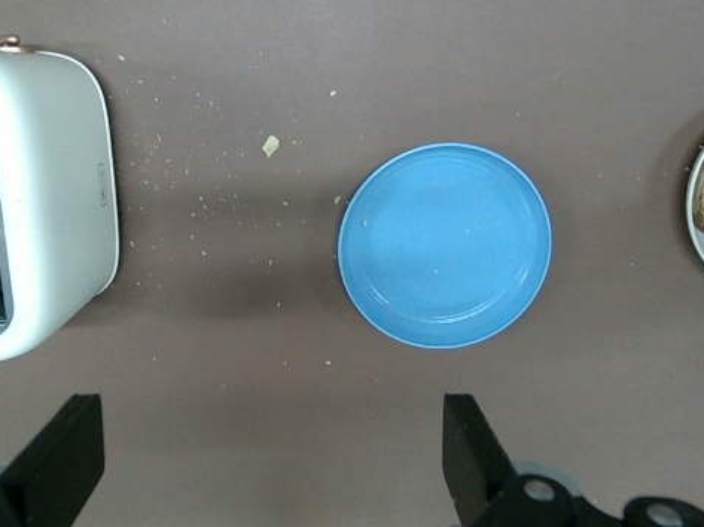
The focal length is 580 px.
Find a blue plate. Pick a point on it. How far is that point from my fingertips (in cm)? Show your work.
Where the fingertips would meet: pixel (275, 406), depth ≈ 16.4 cm
Blue plate: pixel (444, 255), depth ≈ 55.7 cm
Forward = object depth - fingertip depth = 55.7 - 16.4 = 39.3 cm
Right of the fingertips ≈ 13.8 cm
Down from the fingertips ≈ 0.2 cm
Straight-line distance = sqrt(forward^2 + right^2 + down^2) = sqrt(39.3^2 + 13.8^2 + 0.2^2) = 41.7 cm
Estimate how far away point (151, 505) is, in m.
0.615
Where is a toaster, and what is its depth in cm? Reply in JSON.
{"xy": [3, 121], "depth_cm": 38.0}
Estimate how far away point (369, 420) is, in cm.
59.5
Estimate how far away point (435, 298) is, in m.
0.565
